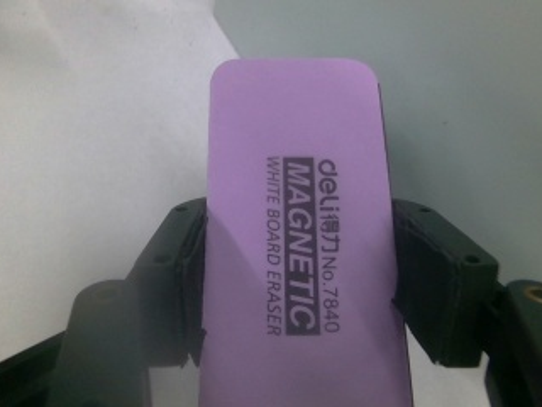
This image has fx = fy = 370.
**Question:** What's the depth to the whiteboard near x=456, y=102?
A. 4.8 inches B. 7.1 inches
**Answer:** A.

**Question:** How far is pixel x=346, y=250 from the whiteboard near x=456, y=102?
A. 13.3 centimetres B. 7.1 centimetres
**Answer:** B.

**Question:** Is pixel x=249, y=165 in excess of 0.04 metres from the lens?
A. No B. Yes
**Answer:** B.

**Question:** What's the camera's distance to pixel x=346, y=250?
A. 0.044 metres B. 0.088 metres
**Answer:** B.

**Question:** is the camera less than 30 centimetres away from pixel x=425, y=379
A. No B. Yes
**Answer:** B.

